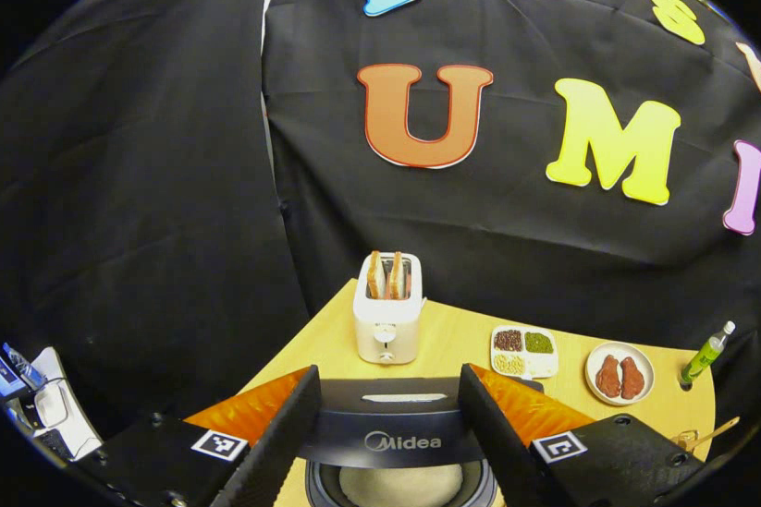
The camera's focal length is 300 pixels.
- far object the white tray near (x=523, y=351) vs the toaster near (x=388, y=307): The white tray
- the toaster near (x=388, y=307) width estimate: 118 millimetres
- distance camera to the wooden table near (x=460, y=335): 618 millimetres
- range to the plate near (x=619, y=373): 466 millimetres
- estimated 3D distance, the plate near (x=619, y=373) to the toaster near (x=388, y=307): 539 millimetres
